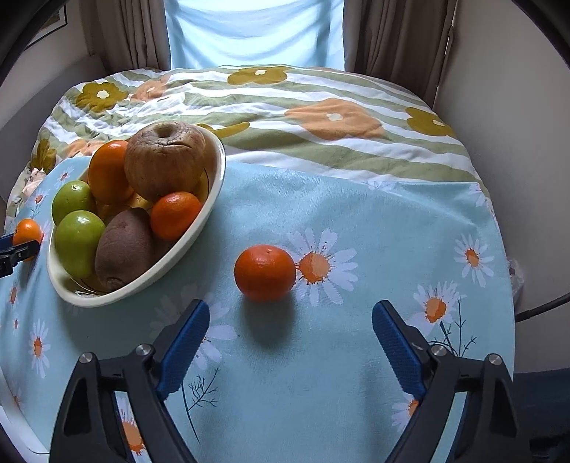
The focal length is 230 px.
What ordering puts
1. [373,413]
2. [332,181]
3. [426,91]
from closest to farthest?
1. [373,413]
2. [332,181]
3. [426,91]

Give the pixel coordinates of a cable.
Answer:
[546,306]

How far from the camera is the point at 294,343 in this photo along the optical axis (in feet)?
0.411

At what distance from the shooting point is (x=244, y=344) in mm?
125

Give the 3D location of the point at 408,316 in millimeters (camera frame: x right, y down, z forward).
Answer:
(85, 58, 131)

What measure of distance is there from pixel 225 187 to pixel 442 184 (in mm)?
237

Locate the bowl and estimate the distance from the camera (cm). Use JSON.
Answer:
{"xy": [167, 265], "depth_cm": 12.2}

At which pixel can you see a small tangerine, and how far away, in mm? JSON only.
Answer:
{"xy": [265, 273], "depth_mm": 121}

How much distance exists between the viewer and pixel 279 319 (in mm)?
134

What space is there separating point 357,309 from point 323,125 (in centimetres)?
54.1

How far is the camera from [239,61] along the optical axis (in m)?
1.093

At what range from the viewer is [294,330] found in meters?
0.130

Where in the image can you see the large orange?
(27, 232)

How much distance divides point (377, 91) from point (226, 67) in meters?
0.705

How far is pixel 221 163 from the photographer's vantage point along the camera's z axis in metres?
0.160

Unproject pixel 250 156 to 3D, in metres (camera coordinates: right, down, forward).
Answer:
(-0.078, -0.170, 0.488)

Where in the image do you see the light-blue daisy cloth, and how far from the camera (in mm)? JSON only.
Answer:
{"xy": [362, 219], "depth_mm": 176}

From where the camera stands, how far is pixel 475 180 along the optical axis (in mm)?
423

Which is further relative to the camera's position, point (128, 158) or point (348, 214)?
point (348, 214)

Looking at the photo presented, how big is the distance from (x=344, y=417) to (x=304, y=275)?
10.0 centimetres

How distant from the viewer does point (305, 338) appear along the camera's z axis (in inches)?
4.99

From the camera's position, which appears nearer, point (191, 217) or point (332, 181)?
point (191, 217)
